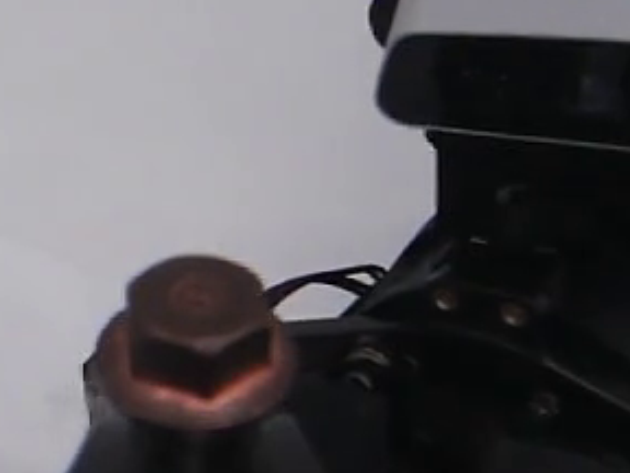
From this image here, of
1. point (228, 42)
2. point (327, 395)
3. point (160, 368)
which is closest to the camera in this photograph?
point (160, 368)

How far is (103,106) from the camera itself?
65.7 centimetres

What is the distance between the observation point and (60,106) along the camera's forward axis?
0.657 m

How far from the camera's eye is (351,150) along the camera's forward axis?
66.9 centimetres

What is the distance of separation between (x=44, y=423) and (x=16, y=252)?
166 mm

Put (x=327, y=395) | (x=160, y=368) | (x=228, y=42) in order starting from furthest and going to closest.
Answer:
(x=228, y=42) → (x=327, y=395) → (x=160, y=368)

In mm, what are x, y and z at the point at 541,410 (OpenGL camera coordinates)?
(38, -30, -194)

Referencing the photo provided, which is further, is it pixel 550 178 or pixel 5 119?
pixel 5 119

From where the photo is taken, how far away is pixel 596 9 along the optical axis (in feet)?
0.612

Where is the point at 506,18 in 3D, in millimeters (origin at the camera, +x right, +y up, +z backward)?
(33, 38, -194)

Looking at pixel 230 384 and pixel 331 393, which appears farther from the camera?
pixel 331 393

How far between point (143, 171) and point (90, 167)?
0.034 m

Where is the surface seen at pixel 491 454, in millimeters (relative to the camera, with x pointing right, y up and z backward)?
(28, -35, -184)

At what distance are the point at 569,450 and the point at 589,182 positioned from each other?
60mm

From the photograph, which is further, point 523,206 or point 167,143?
point 167,143

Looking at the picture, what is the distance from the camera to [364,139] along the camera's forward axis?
2.187ft

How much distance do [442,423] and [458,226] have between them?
0.145 ft

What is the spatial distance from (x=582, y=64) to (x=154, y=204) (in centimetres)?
51.9

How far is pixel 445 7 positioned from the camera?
0.663 feet

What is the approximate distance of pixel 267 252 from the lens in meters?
0.697

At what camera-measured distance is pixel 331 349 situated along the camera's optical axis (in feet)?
0.675

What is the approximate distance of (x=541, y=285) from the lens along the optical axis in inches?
8.10

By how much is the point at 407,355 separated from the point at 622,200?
5.3cm
